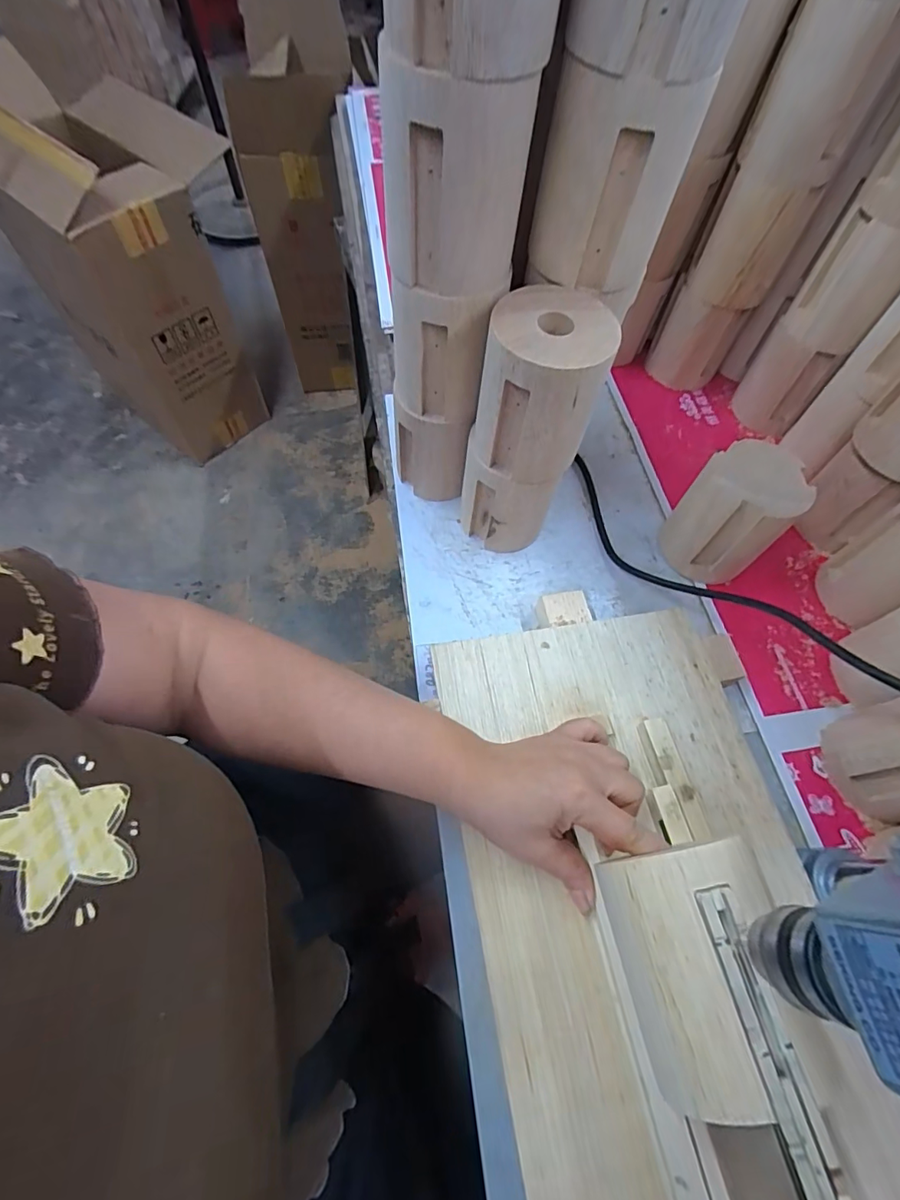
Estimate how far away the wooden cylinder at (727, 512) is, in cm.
43.1
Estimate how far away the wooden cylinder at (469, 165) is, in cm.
29.4
